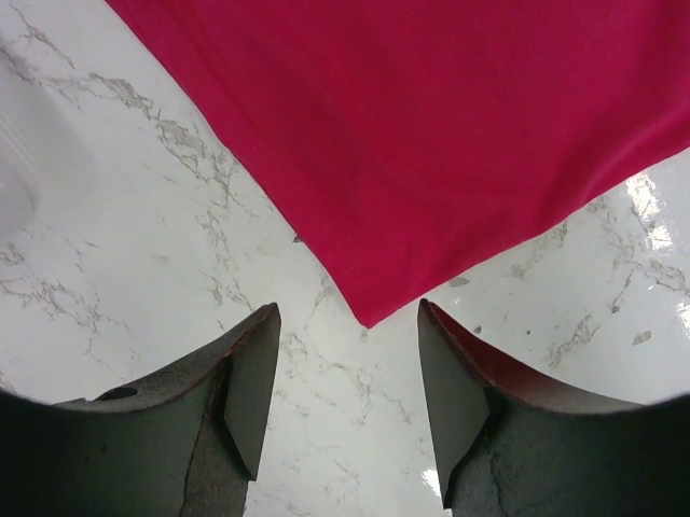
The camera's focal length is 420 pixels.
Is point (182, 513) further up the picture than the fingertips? No.
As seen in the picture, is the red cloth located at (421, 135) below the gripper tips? No.
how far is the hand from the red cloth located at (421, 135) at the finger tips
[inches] Approximately 3.9 in.
